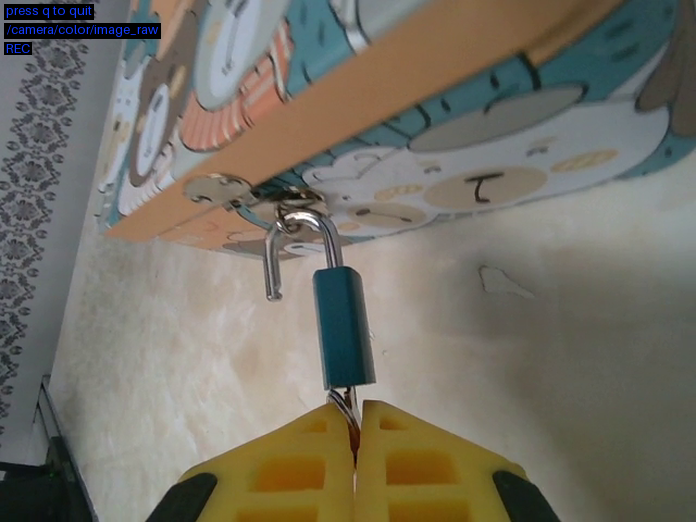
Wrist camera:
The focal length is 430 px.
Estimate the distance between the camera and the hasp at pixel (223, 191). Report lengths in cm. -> 10.1
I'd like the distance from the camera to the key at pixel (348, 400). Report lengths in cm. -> 8.8
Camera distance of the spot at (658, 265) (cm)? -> 8.6
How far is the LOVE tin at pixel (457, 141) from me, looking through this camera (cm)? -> 7.7
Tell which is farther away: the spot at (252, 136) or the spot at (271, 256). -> spot at (271, 256)
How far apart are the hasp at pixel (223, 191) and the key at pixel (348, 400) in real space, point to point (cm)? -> 5.6
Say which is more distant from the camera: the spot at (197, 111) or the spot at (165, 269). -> spot at (165, 269)
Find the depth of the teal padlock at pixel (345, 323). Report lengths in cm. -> 8.8
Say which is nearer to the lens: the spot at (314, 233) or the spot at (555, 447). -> spot at (555, 447)
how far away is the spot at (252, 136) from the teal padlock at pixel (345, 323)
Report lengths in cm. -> 4.0
